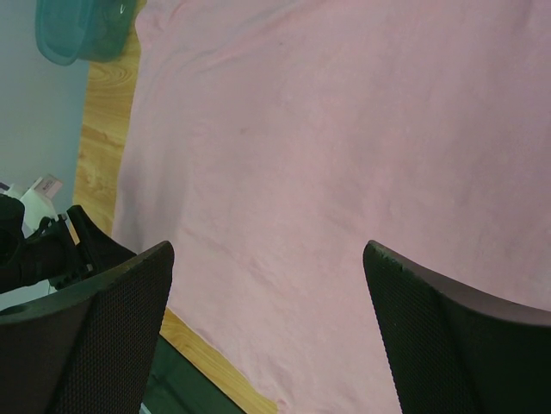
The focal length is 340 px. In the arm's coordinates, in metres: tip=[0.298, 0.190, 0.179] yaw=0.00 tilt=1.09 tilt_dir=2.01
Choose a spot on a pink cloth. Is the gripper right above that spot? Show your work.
Pink cloth: pixel (305, 129)
Where the gripper would land: (395, 239)
Error right in the image ≈ -0.084 m
Error up in the image ≈ 0.107 m
Image right, in the arm's axes = (cos(yaw), sin(yaw)) = (cos(0.00), sin(0.00)) = (1.000, 0.000)
Image up, in the arm's axes = (-sin(yaw), cos(yaw)) = (0.000, 1.000)
Move = error right * image right + error up * image up = -0.084 * (1.000, 0.000) + 0.107 * (0.000, 1.000) = (-0.084, 0.107) m
Target = tip + move = (0.298, 0.190) + (-0.084, 0.107) = (0.214, 0.297) m
Distance to move = sqrt((-0.084)^2 + 0.107^2) = 0.136 m
Lined up (within 0.02 m)? 0.136 >= 0.02, so no
